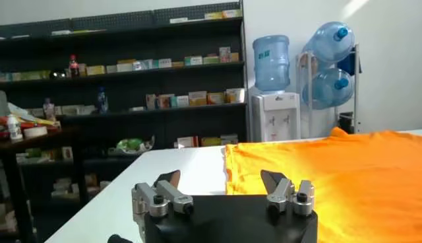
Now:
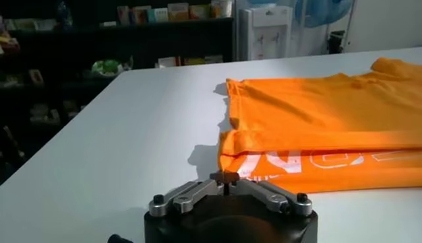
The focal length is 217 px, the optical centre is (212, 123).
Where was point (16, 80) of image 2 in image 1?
[49, 156]
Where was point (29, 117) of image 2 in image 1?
[51, 192]
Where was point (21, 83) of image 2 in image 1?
[53, 159]
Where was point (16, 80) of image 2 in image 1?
[49, 157]
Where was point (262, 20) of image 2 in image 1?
[272, 104]
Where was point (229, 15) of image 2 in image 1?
[242, 101]
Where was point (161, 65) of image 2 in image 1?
[179, 144]
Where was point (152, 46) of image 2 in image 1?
[173, 127]
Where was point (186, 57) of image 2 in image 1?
[203, 136]
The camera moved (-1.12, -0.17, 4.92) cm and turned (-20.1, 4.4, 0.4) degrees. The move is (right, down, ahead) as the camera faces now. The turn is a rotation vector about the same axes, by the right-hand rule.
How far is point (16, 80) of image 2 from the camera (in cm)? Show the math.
Same point in image 1: (49, 156)
Lens distortion: small
Corrected for the turn = (49, 156) rotated by (20.1, -4.4, -0.4) degrees = (20, 80)
Disparity in x = 20 - 16 = 4 px, too small to triangulate
Depth ≈ 180.3 cm
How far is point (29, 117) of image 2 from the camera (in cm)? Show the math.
Same point in image 1: (51, 192)
Lens distortion: small
Corrected for the turn = (51, 192) rotated by (20.1, -4.4, -0.4) degrees = (33, 117)
Disparity in x = 33 - 29 = 4 px, too small to triangulate
Depth ≈ 198.6 cm
